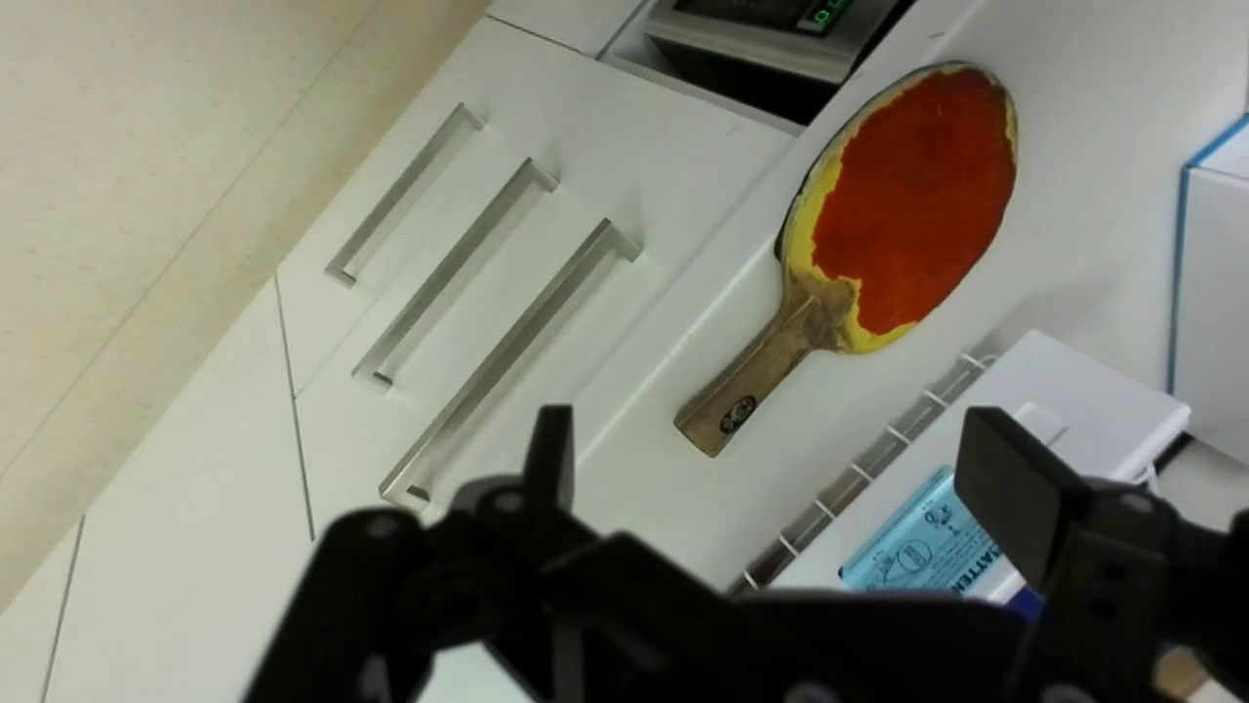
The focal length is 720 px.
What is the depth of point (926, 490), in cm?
44.1
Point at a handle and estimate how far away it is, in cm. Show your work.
Position in the image: (717, 411)
Endpoints: (693, 444), (814, 298)
Size in the image = sqrt((814 - 693)^2 + (444 - 298)^2) = 190 px
True size ≈ 10.2 cm
Distance from the camera = focal length * true size / size in the image = 720 * 10.2 / 190 = 38.7 cm
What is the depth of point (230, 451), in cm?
80.3
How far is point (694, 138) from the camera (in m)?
0.505
